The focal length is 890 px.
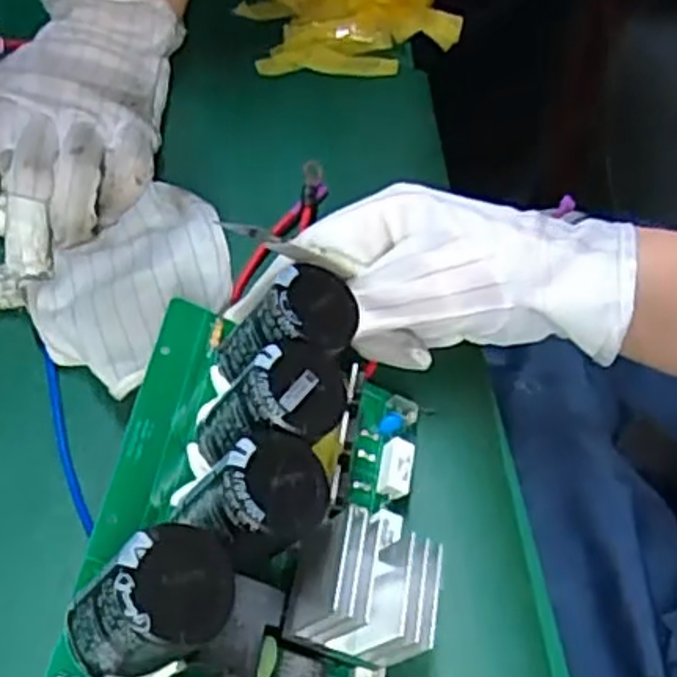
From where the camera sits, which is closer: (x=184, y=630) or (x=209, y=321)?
(x=184, y=630)

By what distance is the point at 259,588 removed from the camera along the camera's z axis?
281mm

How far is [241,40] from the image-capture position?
500mm

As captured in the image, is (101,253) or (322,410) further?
(101,253)

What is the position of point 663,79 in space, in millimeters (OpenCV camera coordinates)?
(492, -392, 1396)

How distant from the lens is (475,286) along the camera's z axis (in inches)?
13.35

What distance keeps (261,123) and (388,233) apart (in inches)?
6.66

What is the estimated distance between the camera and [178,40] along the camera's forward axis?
0.460 metres

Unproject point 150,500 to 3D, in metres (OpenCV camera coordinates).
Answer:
(-0.065, 0.056, 0.300)

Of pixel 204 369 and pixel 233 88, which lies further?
pixel 233 88

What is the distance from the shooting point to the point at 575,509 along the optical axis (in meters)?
0.444

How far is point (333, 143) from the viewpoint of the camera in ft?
1.615

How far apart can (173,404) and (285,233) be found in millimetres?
136

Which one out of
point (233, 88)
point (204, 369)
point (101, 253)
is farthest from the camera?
point (233, 88)

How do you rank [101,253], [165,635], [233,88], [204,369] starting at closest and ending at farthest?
[165,635]
[204,369]
[101,253]
[233,88]

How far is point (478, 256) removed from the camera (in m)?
0.338

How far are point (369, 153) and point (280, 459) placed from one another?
264 millimetres

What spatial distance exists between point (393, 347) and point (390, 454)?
44 millimetres

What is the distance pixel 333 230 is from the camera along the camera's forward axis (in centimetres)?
35.4

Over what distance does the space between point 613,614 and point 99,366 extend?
261 millimetres

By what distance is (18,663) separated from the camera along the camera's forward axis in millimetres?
312

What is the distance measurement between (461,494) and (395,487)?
32 millimetres

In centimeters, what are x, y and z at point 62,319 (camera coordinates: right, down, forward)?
(-11.7, -0.8, 36.9)
